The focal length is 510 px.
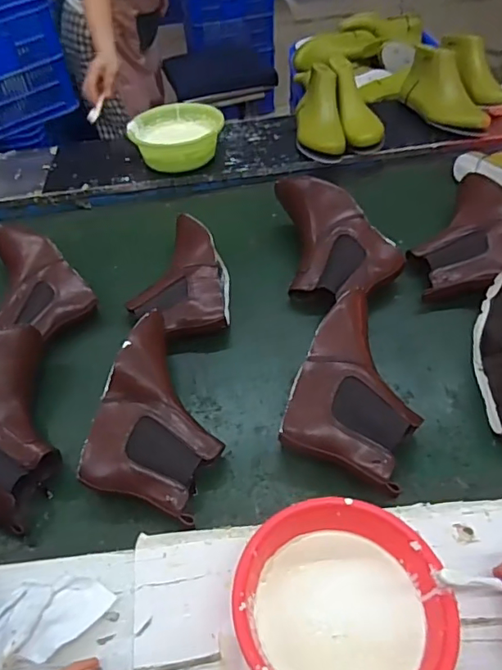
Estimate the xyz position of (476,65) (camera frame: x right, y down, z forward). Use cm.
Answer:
(46.7, -55.9, 115.5)

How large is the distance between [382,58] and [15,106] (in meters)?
1.050

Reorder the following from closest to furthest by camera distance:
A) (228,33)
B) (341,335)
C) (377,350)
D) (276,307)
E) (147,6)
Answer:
(341,335) → (377,350) → (276,307) → (147,6) → (228,33)

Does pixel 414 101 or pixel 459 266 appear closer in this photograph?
pixel 459 266

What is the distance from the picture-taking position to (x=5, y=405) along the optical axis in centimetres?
69.8

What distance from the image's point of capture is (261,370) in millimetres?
758

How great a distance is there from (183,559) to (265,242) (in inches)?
22.50

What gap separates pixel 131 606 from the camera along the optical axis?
1.662ft

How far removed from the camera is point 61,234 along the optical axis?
102.2 cm

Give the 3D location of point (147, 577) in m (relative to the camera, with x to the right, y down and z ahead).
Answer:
(-0.110, 0.260, 0.524)

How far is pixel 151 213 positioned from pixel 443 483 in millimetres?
741

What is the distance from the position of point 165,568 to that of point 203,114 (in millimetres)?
935

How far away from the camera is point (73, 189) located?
1070mm

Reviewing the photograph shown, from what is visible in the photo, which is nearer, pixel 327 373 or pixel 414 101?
pixel 327 373

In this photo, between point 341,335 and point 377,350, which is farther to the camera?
point 377,350

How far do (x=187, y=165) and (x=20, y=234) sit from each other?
370 mm

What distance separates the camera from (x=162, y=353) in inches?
27.58

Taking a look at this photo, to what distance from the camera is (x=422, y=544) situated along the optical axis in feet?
1.570

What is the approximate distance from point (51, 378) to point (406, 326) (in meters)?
0.551

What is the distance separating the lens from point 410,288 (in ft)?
2.804

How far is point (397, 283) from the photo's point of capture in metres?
0.863

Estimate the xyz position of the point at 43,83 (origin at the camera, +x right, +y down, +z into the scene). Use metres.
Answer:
(-0.608, -0.732, 1.533)

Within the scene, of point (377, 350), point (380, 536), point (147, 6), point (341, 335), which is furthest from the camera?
point (147, 6)
